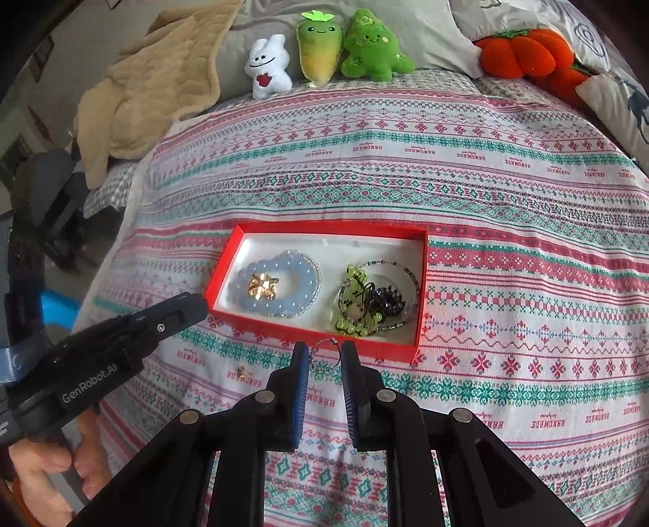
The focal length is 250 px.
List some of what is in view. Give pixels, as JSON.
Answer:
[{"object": "red box", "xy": [312, 331]}, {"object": "hoop", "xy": [324, 355]}]

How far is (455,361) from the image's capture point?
0.18 metres

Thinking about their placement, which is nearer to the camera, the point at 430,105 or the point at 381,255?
the point at 381,255

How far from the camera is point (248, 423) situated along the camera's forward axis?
2.57 inches

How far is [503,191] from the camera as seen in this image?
9.18 inches

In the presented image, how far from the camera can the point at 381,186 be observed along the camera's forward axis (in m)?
0.26

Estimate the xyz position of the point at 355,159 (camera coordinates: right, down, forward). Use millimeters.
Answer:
(41, -168, 302)

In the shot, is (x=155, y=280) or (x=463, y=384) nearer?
(x=463, y=384)

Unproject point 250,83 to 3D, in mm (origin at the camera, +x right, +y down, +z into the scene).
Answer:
(-216, -581, 519)

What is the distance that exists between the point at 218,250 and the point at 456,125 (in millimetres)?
376

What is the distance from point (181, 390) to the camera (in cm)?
22.1

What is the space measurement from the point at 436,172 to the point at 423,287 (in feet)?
0.63

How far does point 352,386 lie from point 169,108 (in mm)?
950

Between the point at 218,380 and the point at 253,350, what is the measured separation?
0.05 meters

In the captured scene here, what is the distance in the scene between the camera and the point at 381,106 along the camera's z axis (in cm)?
30.9

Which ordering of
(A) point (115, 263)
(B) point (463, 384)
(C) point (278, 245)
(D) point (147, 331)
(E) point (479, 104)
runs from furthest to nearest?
(A) point (115, 263) > (E) point (479, 104) > (C) point (278, 245) > (B) point (463, 384) > (D) point (147, 331)

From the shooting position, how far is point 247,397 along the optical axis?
0.255ft

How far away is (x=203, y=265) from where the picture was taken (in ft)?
0.92
